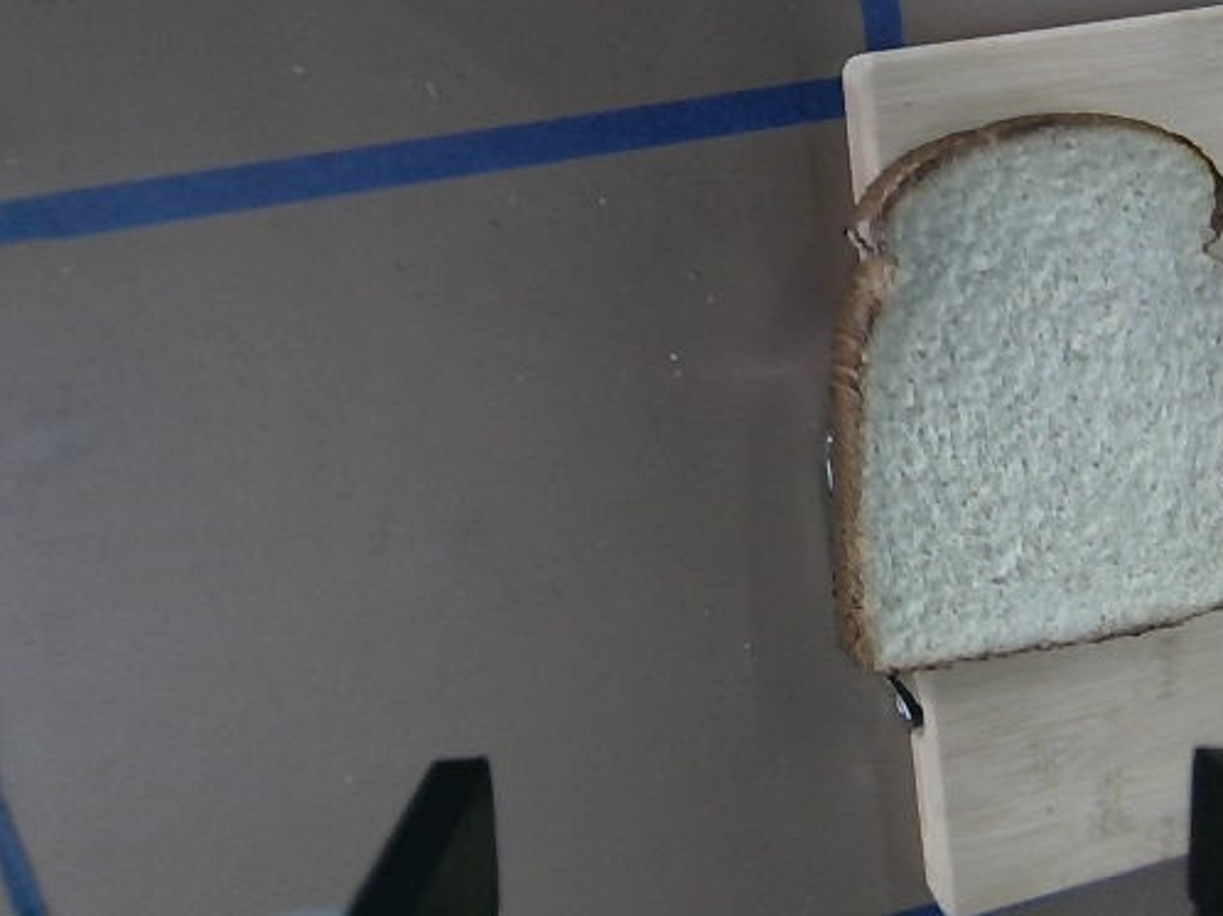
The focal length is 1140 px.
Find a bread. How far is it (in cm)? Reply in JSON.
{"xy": [1035, 347], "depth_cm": 28.8}
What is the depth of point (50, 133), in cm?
24.6
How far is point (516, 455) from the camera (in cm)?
28.3
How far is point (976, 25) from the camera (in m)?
0.287
